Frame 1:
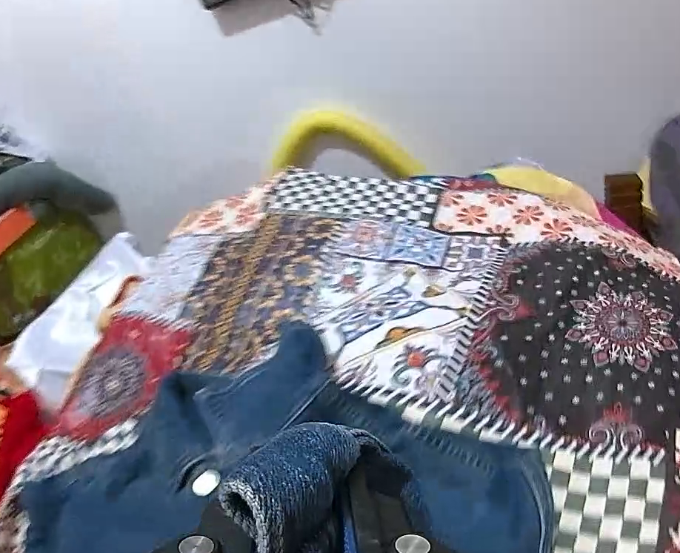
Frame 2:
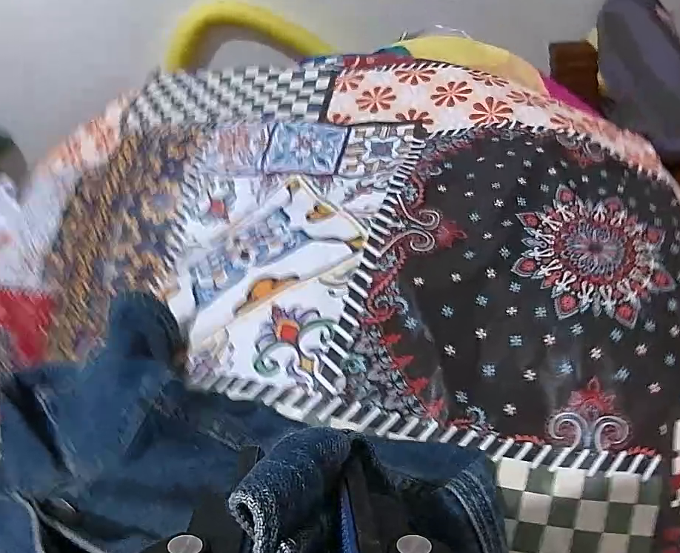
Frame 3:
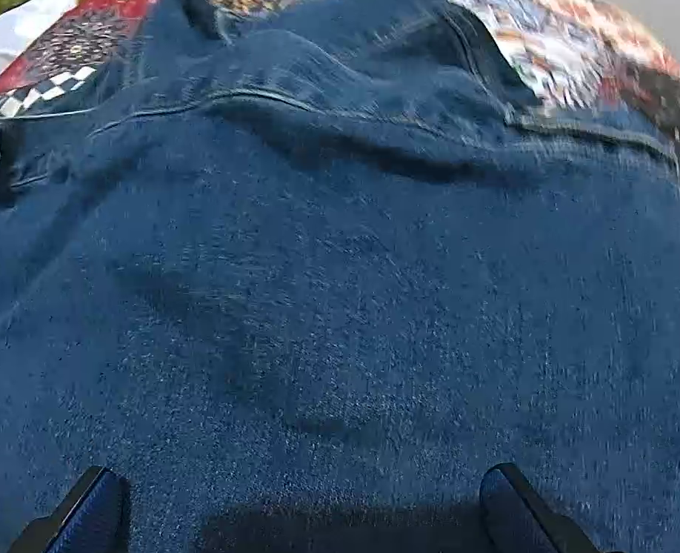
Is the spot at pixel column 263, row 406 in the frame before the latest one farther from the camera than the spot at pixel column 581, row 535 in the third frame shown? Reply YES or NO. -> YES
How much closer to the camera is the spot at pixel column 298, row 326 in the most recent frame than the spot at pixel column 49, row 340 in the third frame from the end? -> 64.4 centimetres
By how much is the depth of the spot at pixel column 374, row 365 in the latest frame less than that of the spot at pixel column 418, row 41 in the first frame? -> 102.2 centimetres
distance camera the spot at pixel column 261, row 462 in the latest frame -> about 10.9 centimetres
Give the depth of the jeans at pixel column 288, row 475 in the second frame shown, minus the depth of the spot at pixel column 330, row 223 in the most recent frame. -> -4.8 centimetres
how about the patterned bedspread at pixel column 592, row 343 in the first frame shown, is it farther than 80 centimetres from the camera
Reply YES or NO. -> NO
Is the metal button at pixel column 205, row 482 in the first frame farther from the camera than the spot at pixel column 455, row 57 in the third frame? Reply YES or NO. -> YES
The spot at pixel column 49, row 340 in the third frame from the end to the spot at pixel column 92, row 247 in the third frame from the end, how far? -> about 96.9 centimetres
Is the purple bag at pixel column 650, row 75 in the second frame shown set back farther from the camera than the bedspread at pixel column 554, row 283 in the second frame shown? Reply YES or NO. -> YES
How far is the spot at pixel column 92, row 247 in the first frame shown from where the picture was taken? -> about 161.8 centimetres
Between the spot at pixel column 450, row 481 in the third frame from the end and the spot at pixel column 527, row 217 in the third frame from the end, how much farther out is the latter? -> about 26.7 centimetres
